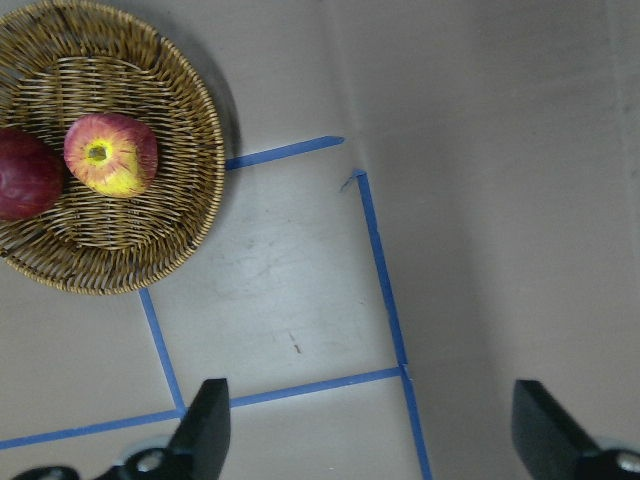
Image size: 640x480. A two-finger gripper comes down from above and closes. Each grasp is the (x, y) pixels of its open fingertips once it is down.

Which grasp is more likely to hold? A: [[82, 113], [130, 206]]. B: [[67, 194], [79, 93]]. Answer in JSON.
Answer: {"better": "A", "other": "slips"}

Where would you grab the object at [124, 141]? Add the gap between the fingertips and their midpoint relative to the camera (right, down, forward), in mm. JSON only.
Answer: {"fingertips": [[104, 101], [125, 207]], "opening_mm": 90, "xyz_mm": [-183, -72, 400]}

